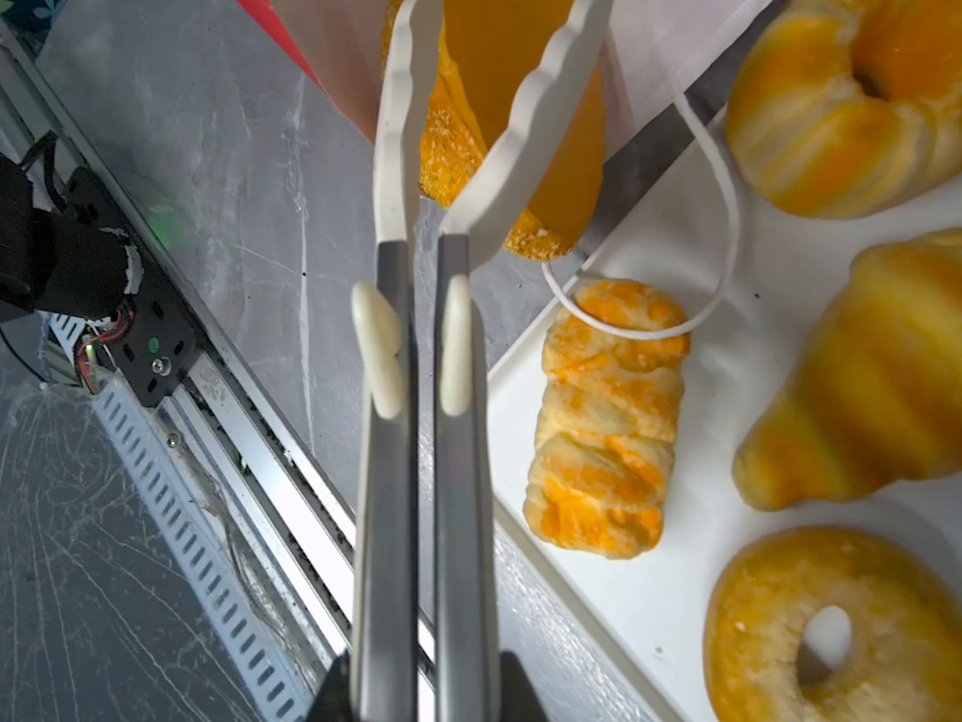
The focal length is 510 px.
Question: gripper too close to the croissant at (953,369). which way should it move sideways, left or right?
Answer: Left.

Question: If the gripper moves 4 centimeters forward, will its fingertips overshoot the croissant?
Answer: No.

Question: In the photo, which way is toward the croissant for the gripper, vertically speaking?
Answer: Up.

